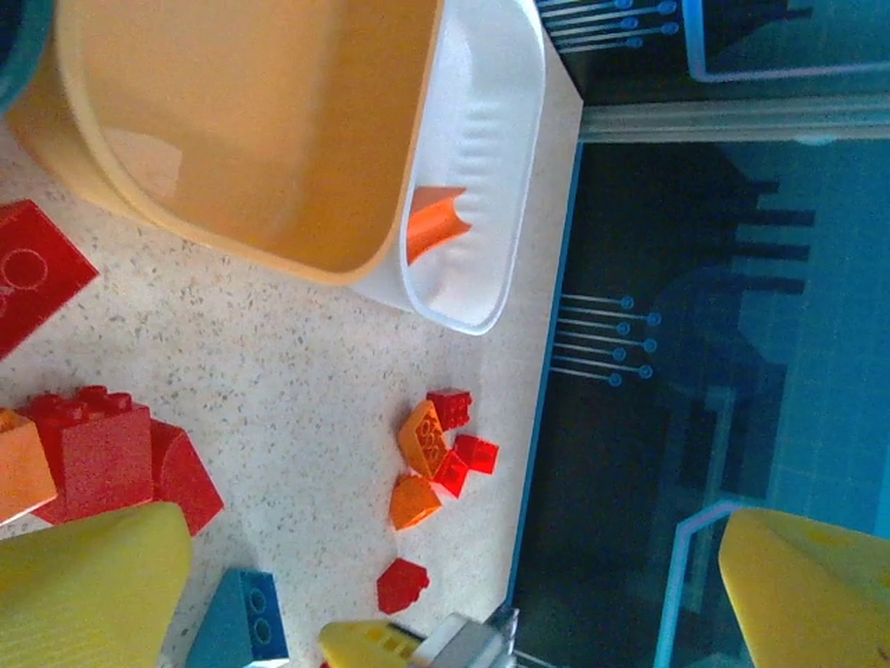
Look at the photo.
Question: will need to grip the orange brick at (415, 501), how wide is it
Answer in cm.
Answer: Approximately 3.8cm.

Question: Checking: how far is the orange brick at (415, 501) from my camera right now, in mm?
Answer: Approximately 433mm.

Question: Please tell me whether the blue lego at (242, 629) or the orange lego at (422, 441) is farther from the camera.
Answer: The orange lego.

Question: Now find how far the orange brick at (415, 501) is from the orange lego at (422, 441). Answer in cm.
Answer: Approximately 4.9cm.

